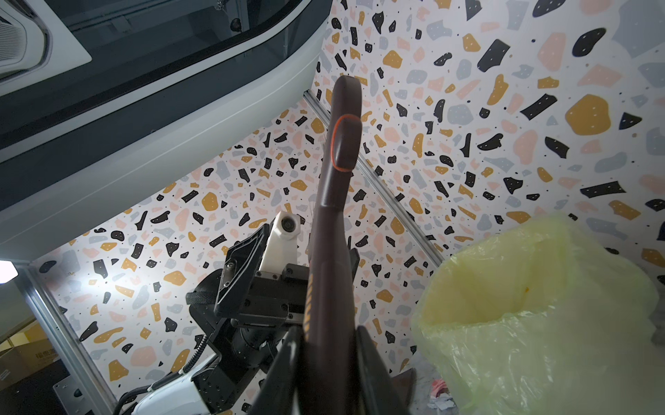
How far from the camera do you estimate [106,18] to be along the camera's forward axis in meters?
1.621

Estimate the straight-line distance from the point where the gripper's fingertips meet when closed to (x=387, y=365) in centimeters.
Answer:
86.2

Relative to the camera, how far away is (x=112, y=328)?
2.176 ft

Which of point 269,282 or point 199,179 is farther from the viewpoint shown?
point 199,179

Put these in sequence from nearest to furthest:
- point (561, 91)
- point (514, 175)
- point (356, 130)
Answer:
point (356, 130), point (561, 91), point (514, 175)

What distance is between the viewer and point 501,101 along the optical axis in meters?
0.484

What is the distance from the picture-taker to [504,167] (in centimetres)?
55.1

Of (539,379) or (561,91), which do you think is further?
(561,91)

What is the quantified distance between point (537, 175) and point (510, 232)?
0.681ft

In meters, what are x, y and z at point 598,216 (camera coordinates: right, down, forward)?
(0.532, 0.019, 0.458)

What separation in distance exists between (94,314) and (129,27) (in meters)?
2.061

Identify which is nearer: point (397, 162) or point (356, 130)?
point (356, 130)

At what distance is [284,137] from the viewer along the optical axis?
0.942 m

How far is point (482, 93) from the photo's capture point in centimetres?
50.3

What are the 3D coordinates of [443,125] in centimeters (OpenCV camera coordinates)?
(30.4, -19.6, 61.0)

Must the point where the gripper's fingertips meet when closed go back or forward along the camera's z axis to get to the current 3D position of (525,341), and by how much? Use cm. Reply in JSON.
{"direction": "forward", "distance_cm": 14.0}

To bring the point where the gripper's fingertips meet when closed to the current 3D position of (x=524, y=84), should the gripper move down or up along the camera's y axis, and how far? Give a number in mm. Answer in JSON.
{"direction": "up", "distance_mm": 265}

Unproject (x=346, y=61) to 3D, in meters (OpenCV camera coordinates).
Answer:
(0.060, -0.432, 0.745)

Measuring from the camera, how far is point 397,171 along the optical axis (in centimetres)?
83.8

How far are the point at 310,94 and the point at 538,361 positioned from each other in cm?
98.7

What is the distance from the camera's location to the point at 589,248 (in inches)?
10.85

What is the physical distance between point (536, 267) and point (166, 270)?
0.920 meters

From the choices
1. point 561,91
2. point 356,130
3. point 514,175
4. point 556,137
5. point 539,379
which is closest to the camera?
point 356,130

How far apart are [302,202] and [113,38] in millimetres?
2066

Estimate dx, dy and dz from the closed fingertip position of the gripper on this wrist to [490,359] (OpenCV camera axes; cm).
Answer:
(17.9, 10.6, 15.9)

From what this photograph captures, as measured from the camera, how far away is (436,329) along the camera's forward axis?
305 millimetres

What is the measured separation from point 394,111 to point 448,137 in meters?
0.178
